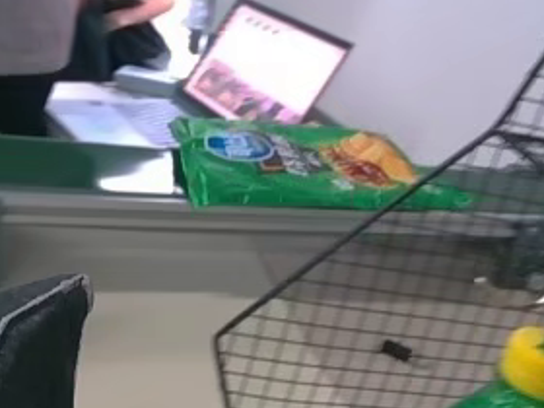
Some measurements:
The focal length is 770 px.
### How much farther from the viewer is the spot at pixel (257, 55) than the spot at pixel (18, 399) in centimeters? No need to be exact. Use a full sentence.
The depth gap between the spot at pixel (18, 399) and the farther spot at pixel (257, 55) is 119 cm.

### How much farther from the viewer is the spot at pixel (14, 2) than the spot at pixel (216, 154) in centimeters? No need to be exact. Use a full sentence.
The depth gap between the spot at pixel (216, 154) and the farther spot at pixel (14, 2) is 31 cm.

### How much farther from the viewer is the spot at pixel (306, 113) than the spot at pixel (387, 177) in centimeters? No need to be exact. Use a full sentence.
The depth gap between the spot at pixel (387, 177) and the farther spot at pixel (306, 113) is 55 cm.

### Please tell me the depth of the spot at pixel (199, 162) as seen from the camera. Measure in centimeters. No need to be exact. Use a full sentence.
The camera sees the spot at pixel (199, 162) at a depth of 54 cm.

